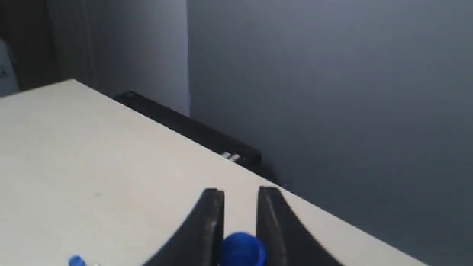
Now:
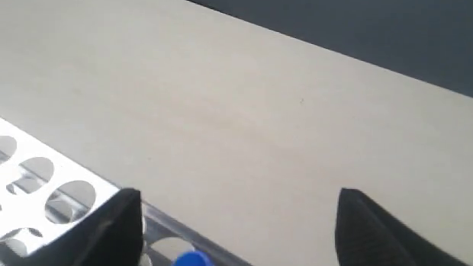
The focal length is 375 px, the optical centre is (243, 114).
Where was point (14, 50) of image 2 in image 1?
[113, 206]
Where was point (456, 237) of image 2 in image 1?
out of view
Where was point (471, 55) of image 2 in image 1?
out of view
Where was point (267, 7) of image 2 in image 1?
[303, 157]
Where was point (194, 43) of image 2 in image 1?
[246, 209]
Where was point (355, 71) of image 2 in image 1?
[375, 249]
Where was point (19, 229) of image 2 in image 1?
out of view
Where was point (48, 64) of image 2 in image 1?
[137, 221]
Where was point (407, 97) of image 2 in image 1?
out of view
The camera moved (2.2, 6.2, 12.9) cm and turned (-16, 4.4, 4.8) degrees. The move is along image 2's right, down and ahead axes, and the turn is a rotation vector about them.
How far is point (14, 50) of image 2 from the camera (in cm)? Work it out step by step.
Match in image 1: (113, 206)
Lens distortion: small
With the camera's turn undone = (113, 206) rotated by (16, -4.4, -4.8) degrees = (88, 112)
Parallax in x = 88 - 14 = 74 px
Pixels from centre = 88 - 243 = -155 px
Depth = (focal length · move right - pixels from centre · move ahead) / parallax = (375 · 2.2 - (-155) · 12.9) / 74 = (825 - (-1999.5)) / 74 = 2824.5 / 74 = 38.2 cm
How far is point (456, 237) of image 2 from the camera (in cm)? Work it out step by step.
Match in image 1: out of view, so can't triangulate
Estimated depth ≈ 24.9 cm
